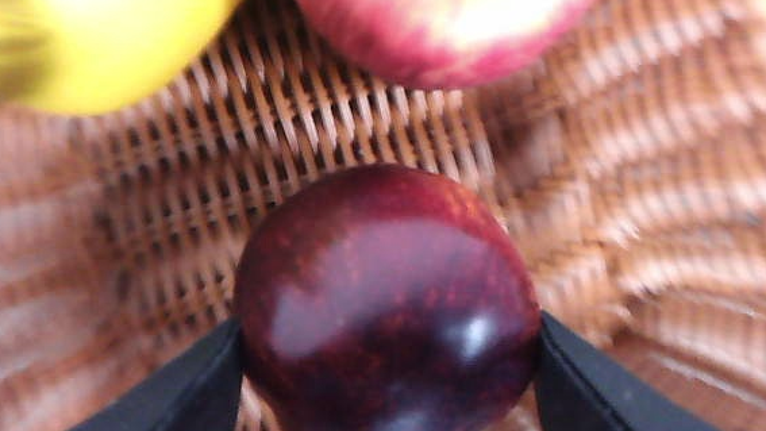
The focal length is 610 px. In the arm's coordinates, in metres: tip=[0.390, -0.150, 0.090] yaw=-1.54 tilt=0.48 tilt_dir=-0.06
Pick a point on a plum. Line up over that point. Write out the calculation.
Plum: pixel (387, 327)
Spot straight below the gripper: (394, 332)
Offset right in the picture ≈ -0.003 m
Offset up in the picture ≈ 0.003 m
Picture right, in the arm's axes = (cos(yaw), sin(yaw)) = (cos(-1.54), sin(-1.54)) = (0.031, -1.000)
Picture up, in the arm's axes = (-sin(yaw), cos(yaw)) = (1.000, 0.031)
Move = offset right × picture right + offset up × picture up = -0.003 × (0.031, -1.000) + 0.003 × (1.000, 0.031) = (0.003, 0.003) m
Goal = tip + move = (0.390, -0.150) + (0.003, 0.003) = (0.393, -0.147) m
Length of the move = √(0.003² + 0.003²) = 0.004 m
Lined up before moving (within 0.02 m)? 0.004 < 0.02, so yes
